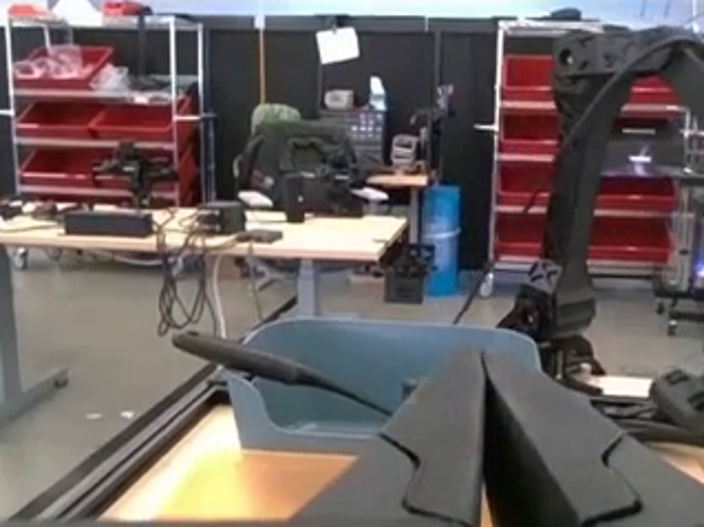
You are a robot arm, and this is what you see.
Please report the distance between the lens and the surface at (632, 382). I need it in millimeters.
Its depth is about 844 millimeters.

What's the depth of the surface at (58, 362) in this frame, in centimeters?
Depth: 321.9 centimeters.

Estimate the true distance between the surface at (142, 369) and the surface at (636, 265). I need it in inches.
Looks like 100.4 inches.

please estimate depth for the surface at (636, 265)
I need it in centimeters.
About 375.9 centimeters from the camera.

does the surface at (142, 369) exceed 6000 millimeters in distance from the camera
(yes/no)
no

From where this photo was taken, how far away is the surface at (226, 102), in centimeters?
434.9 centimeters from the camera.

